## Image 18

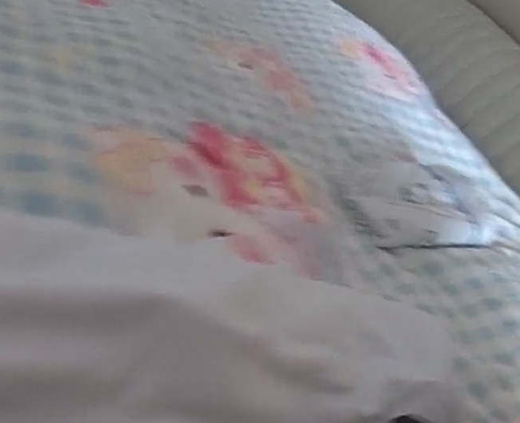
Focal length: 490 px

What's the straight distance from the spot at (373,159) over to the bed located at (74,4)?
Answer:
39.0 centimetres.
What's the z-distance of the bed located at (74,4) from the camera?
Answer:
44.8 centimetres.
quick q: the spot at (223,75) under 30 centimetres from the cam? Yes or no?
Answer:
No.
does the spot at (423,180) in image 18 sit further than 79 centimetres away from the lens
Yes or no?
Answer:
No.
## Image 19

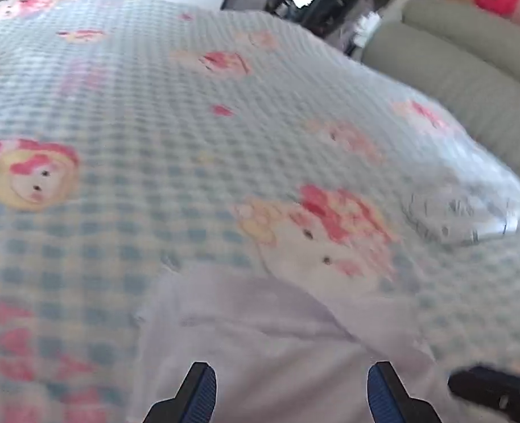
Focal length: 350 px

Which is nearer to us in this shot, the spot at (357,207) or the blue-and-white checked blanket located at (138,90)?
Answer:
The spot at (357,207).
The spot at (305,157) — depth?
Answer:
51.4 centimetres.
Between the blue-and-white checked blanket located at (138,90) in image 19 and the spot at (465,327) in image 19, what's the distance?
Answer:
56.2 centimetres.
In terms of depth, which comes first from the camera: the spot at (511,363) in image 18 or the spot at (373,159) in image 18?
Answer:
The spot at (511,363) in image 18.
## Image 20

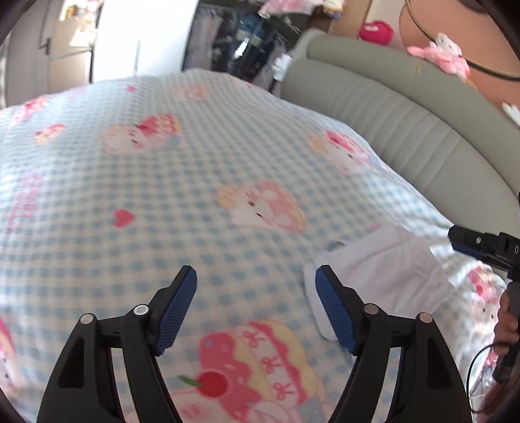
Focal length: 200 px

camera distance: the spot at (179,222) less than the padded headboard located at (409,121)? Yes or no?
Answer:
Yes.
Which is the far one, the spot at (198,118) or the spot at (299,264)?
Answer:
The spot at (198,118).
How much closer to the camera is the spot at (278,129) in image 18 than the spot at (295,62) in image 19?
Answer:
43.5 centimetres.
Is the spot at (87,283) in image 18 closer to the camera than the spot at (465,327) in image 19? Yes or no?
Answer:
Yes.
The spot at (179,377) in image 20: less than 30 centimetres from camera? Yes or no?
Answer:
Yes.
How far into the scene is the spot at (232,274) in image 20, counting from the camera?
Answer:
25.5 centimetres.
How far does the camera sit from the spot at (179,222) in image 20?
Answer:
28.8 centimetres.
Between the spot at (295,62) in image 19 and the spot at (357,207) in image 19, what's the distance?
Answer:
65.3 centimetres.
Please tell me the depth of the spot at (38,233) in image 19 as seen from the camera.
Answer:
24.2 centimetres.
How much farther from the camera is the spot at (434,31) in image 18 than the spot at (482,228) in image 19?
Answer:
62.8 centimetres.
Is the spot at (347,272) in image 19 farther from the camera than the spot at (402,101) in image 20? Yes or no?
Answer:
No.
